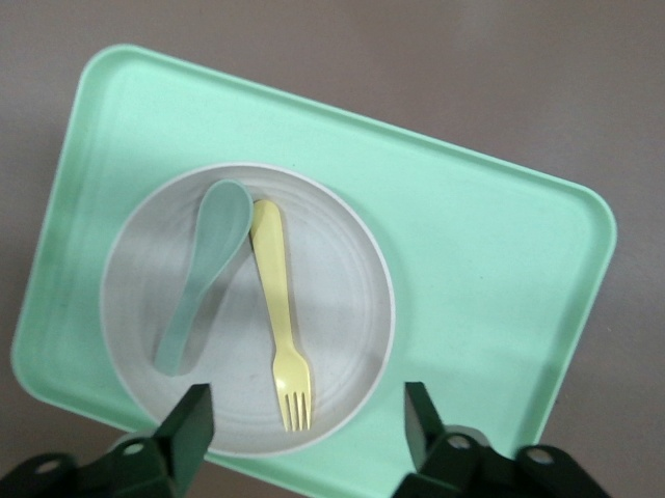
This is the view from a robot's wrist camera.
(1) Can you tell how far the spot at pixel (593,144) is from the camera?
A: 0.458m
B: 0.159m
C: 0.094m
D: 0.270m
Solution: D: 0.270m
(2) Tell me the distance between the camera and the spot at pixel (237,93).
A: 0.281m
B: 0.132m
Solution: A: 0.281m
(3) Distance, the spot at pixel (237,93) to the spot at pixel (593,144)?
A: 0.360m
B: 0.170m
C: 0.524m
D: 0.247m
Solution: D: 0.247m
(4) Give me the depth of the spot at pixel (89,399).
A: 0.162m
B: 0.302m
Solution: B: 0.302m
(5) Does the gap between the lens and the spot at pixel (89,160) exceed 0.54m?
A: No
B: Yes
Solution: A: No
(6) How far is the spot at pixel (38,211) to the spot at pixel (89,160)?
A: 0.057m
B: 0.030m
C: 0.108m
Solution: A: 0.057m
